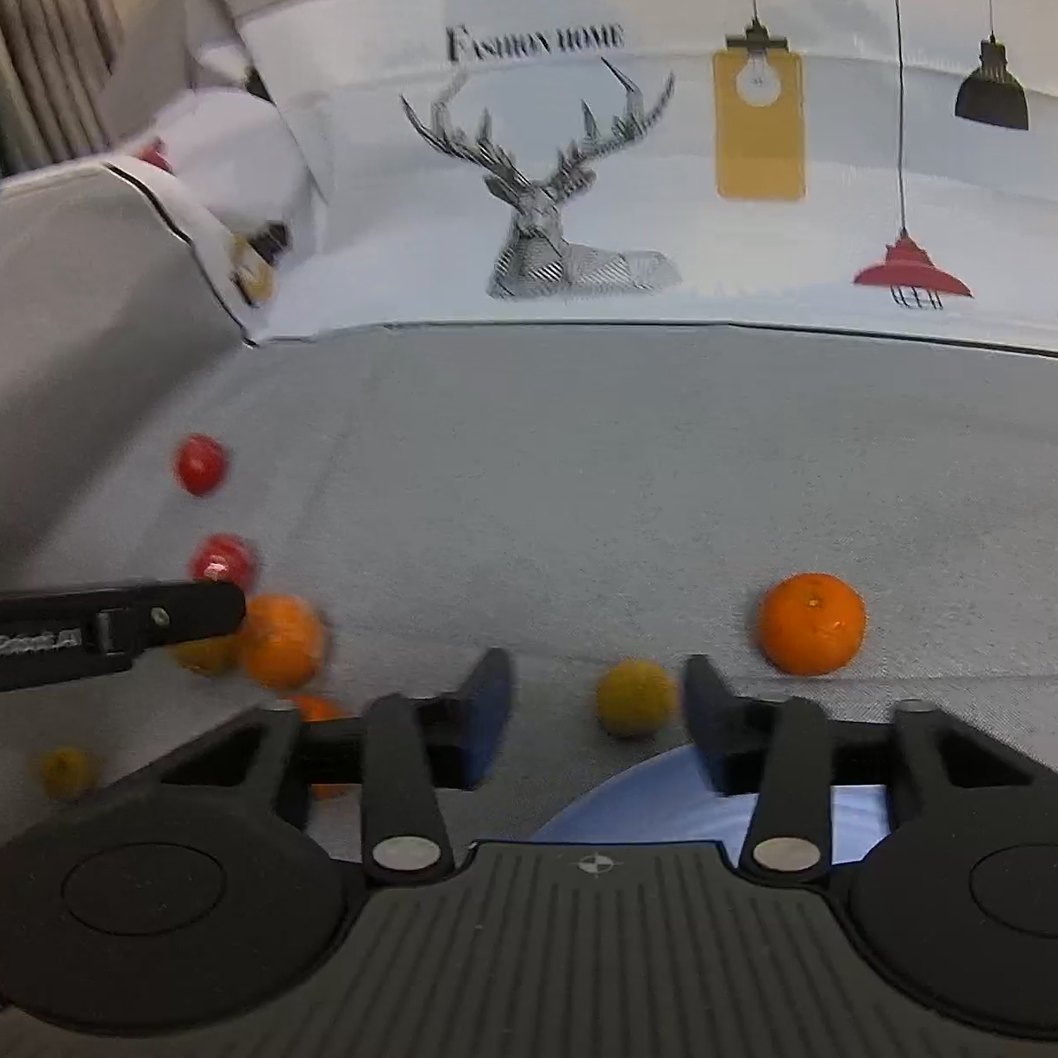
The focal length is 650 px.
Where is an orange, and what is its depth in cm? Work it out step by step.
Position in the image: (810, 623)
Edge pixels: (806, 676), (813, 573)
Apparent size = √((813 - 806)² + (676 - 573)²) = 103 px
Real size ≈ 3.6 cm
Depth = focal length · real size / apparent size = 650 · 3.6 / 103 = 22.7 cm
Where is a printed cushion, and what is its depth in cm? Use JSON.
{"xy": [690, 153], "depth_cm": 38.9}
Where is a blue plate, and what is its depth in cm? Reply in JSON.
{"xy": [655, 804], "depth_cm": 17.9}
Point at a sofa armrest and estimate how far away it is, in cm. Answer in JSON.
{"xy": [70, 300], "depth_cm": 25.9}
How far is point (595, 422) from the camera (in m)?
0.31
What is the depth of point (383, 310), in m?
0.40
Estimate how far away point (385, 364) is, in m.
0.36
